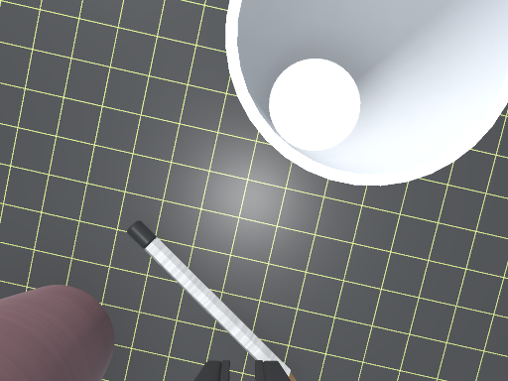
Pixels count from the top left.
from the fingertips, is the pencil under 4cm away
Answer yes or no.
no
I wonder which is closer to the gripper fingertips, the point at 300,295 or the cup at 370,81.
Closest is the point at 300,295.
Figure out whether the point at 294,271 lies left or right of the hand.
My answer: right.
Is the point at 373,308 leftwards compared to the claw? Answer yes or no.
no
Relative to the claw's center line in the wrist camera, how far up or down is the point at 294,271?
Target offset 0.7cm up.
